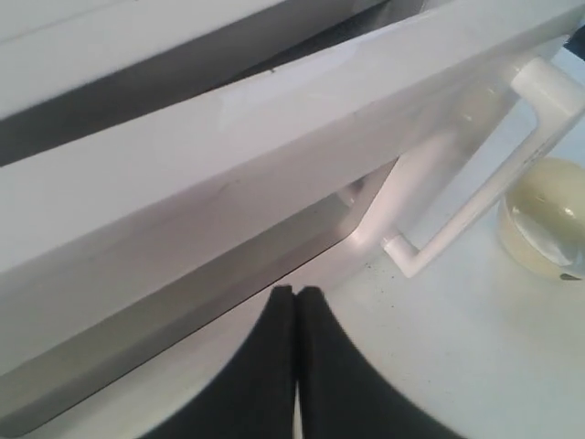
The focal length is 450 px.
> So how far away from us is the bowl near (547, 214) in this picture (cm)?
~44.2 centimetres
> How far do you reckon pixel (248, 378) is from the bowl near (547, 214) (cm)?
~44.7 centimetres
> Estimate the extra distance from the camera to pixel (543, 181) compared with pixel (441, 131). (in cm)
~22.1 centimetres
> Depth check: is pixel (466, 266) in front of pixel (491, 202) from the camera's point of view? Write 1 for yes and 0 for no.
0
> Work out how far pixel (248, 378) is from the camera's viewpoint. (in cm)
~7.5 centimetres
> Check which of pixel (159, 413) and pixel (374, 415) is farther from the camera.
pixel (159, 413)
